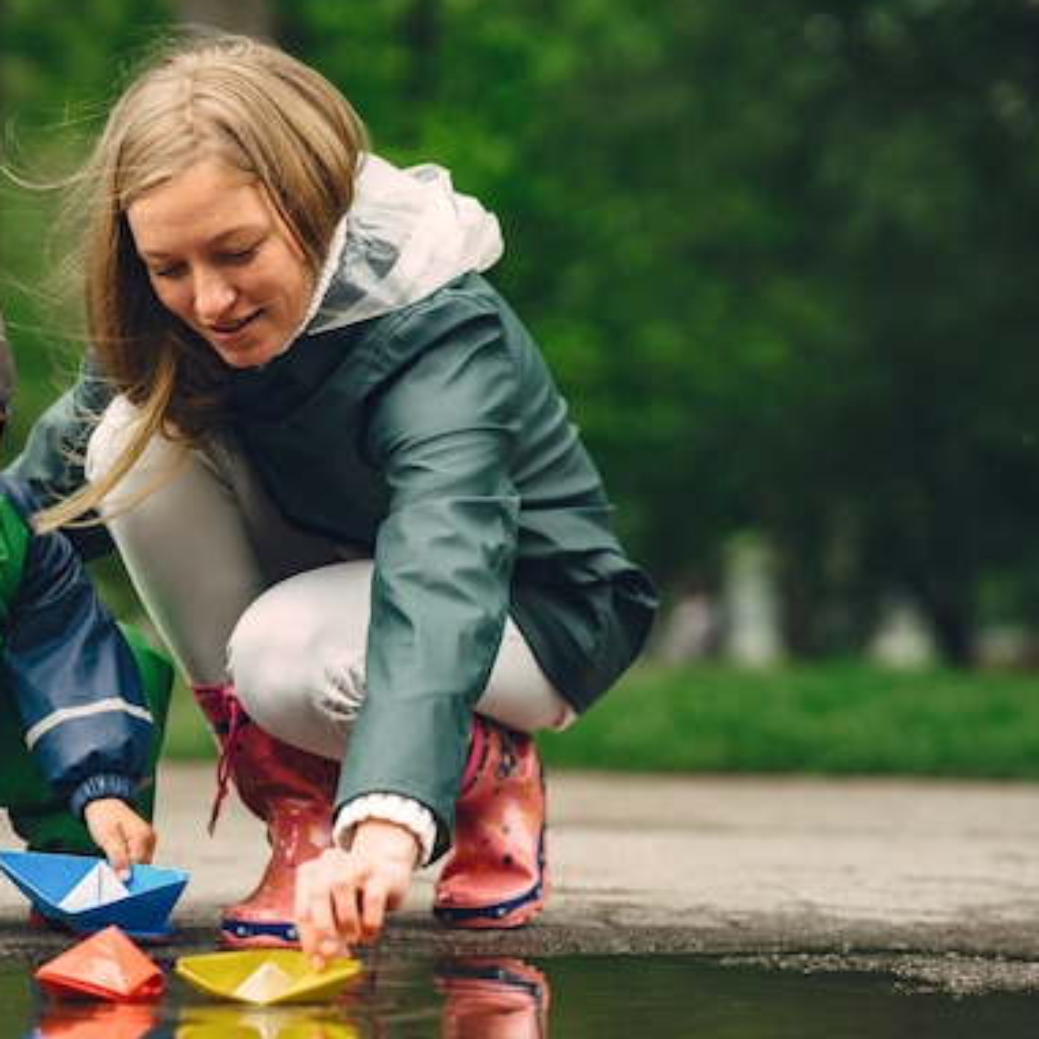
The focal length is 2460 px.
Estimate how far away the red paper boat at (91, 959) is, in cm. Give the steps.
Edge pixels: (34, 971), (161, 993)
Physical span ≈ 14.4 cm
Span in the image = √((161 − 34)² + (993 − 971)²) = 129 px
Distance = focal length × physical span / span in the image = 2460 × 14.4 / 129 = 274.6 cm
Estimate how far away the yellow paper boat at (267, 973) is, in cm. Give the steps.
Edge pixels: (175, 972), (360, 972)
Physical span ≈ 20.5 cm
Span in the image = 360 − 175 = 185 px
Distance = focal length × physical span / span in the image = 2460 × 20.5 / 185 = 272.6 cm
